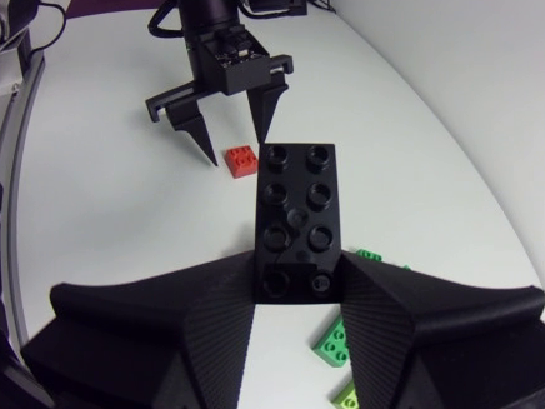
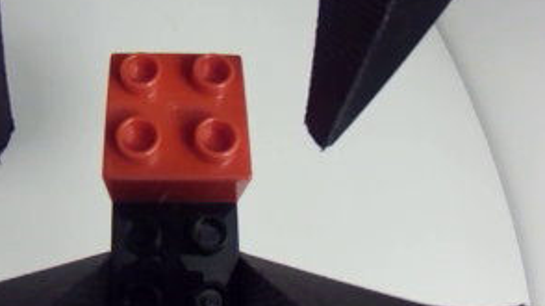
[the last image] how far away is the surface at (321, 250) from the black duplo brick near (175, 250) 24.3 cm
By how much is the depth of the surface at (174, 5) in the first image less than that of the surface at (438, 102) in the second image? 36.5 cm
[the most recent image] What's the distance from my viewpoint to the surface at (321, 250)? 32.9 cm
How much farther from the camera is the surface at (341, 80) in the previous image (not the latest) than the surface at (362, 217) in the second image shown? 18.4 cm
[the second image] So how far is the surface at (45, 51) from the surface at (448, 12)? 70.2 cm
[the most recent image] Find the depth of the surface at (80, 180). 23.4 cm
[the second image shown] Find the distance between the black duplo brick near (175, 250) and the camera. 10.1 cm
